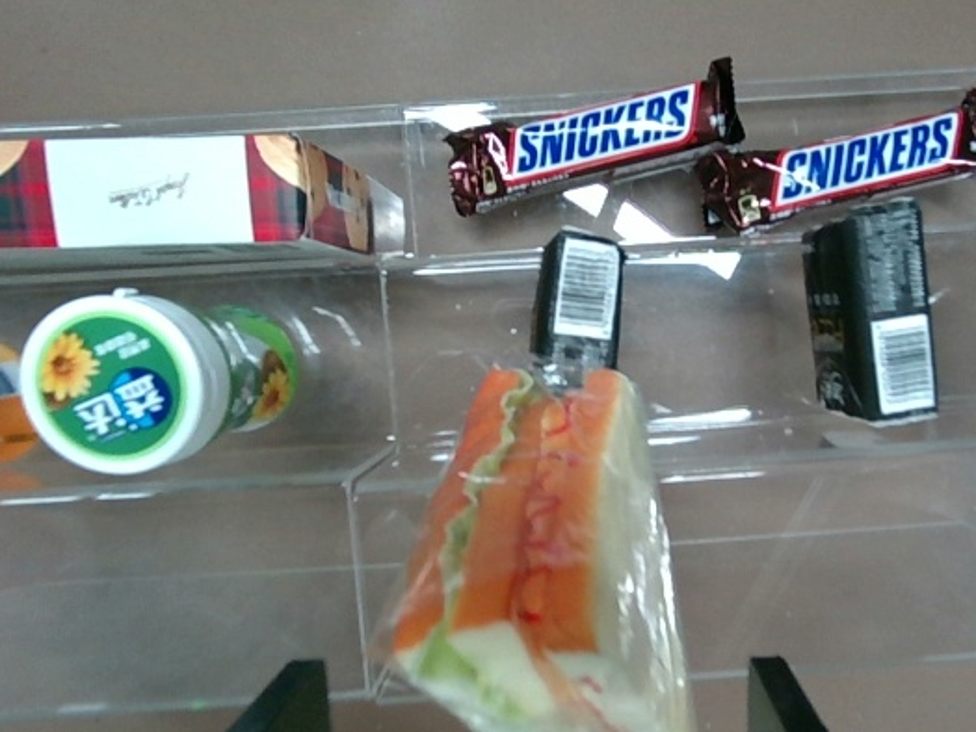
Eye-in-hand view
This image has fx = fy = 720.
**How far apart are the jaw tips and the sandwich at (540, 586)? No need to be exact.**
2 cm.

